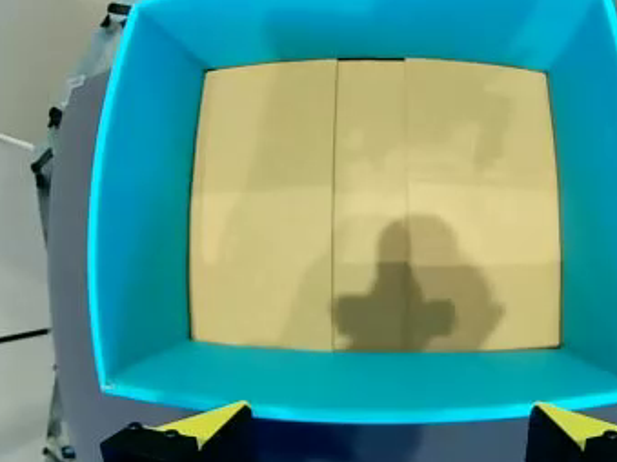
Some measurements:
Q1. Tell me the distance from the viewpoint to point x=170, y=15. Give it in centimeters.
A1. 27.9 cm

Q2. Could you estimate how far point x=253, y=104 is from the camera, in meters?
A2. 0.372 m

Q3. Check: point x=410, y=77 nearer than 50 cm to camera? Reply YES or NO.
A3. YES

